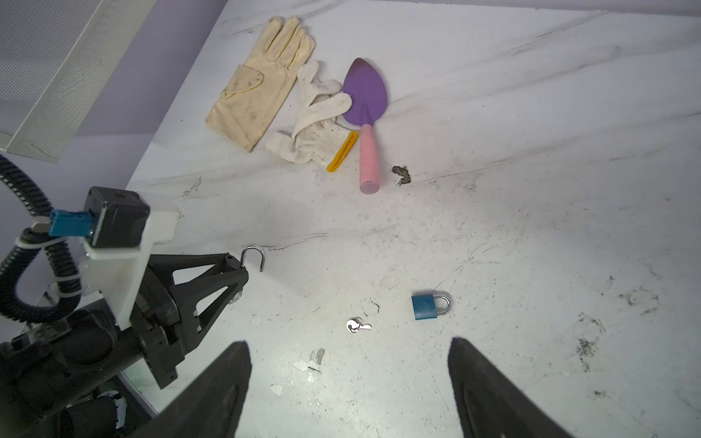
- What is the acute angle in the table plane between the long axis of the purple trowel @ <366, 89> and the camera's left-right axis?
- 87°
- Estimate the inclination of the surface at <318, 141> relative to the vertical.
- 87°
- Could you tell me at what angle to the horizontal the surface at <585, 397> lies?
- 0°
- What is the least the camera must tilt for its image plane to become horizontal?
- 21°
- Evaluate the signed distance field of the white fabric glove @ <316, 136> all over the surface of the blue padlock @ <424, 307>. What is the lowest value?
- 20.8 centimeters
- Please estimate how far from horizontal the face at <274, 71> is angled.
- 9°
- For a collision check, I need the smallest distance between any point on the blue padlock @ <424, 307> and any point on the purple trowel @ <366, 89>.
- 12.5 centimeters
